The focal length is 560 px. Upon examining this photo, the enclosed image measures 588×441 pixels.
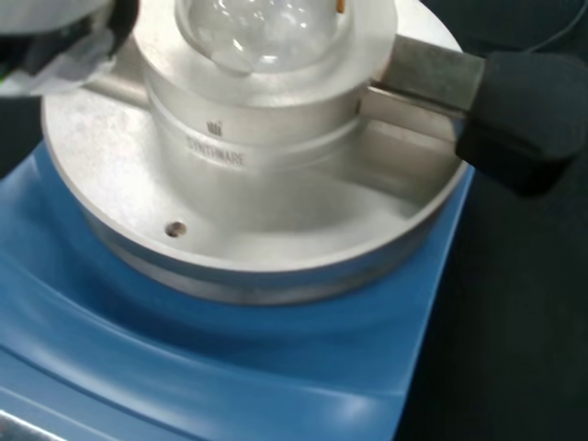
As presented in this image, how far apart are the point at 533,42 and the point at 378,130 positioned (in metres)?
0.218

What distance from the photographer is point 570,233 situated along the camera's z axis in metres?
0.270

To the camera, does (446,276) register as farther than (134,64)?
Yes

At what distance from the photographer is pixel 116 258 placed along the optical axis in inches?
7.42

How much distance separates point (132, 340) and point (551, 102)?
138 mm

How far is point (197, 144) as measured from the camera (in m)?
0.165

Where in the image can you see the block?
(258, 184)

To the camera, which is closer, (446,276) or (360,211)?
(360,211)

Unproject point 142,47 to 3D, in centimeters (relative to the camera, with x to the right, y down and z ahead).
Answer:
(-4.2, -4.8, 15.6)

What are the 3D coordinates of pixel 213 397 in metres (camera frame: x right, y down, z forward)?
(-0.024, 0.052, 0.165)

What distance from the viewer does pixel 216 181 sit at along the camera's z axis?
0.544ft

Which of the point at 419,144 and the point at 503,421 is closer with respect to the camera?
the point at 419,144

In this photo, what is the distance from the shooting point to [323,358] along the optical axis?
172mm

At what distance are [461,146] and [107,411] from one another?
0.128 metres

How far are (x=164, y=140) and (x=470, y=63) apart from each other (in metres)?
0.093

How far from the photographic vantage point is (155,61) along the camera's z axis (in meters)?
0.154

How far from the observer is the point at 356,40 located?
16.1cm

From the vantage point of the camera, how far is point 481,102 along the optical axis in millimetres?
155
